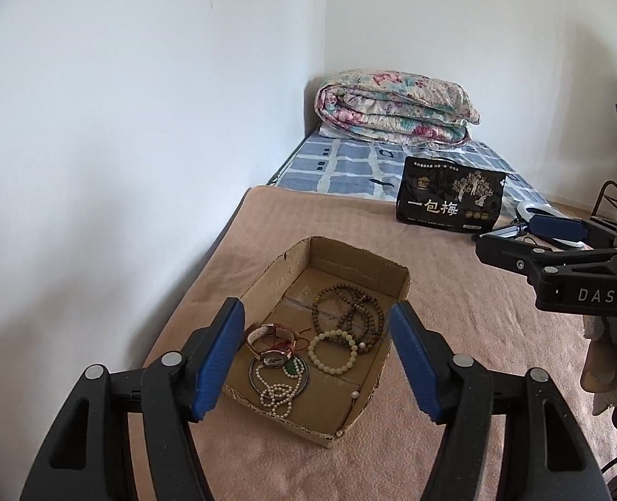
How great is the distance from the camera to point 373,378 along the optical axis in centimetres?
26.7

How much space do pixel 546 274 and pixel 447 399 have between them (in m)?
0.081

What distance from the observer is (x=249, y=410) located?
0.909ft

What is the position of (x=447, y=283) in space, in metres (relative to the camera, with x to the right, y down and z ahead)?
(0.240, 0.060, 0.443)

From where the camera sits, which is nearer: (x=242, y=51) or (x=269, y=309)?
(x=269, y=309)

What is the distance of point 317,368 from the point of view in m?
0.319

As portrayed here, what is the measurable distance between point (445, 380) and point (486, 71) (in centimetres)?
187.1

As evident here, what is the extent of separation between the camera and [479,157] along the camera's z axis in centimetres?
114.2

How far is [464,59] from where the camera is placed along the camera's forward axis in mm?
1175

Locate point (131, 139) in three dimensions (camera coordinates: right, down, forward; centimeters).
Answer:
(-21.4, -12.8, 26.8)

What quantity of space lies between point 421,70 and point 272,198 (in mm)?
1345

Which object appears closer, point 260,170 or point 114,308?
point 114,308

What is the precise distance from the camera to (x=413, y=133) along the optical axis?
109.6cm

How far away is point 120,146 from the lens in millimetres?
254

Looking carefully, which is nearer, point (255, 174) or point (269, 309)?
point (269, 309)

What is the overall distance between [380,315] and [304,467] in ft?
0.747

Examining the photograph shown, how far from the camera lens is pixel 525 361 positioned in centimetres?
29.8
